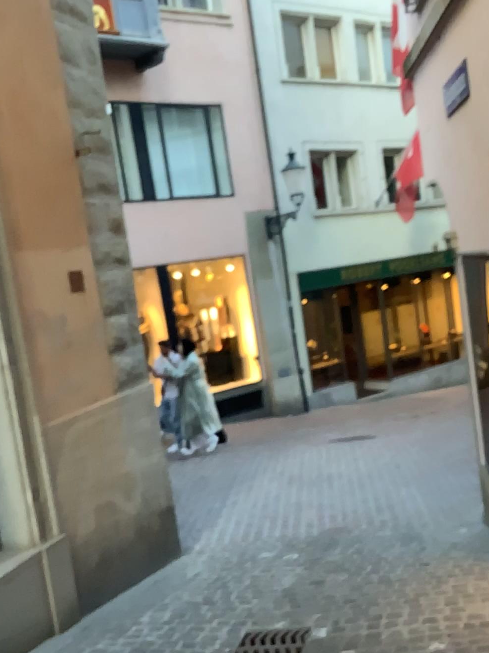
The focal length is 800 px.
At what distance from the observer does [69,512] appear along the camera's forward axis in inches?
193

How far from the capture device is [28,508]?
461 centimetres

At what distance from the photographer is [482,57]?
14.2 feet

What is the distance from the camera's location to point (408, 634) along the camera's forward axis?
3865 mm

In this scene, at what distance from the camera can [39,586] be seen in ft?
14.7

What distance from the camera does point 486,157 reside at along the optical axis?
4433 millimetres

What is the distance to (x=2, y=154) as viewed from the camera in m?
4.75

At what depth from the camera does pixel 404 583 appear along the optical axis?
15.3 ft

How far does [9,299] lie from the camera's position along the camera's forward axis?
464cm

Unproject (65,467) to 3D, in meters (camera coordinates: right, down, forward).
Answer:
(-1.09, 0.86, 4.94)
